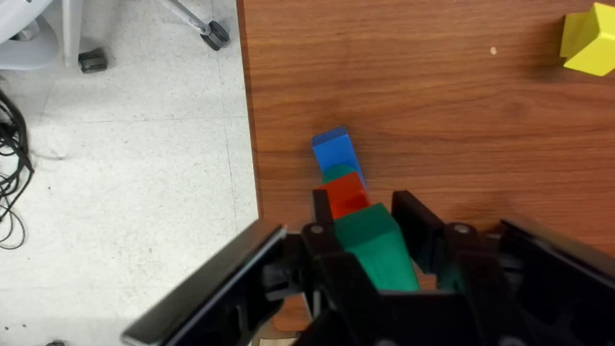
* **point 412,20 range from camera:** 25.9 centimetres
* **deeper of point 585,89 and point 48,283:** Point 48,283
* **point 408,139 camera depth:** 28.7 centimetres
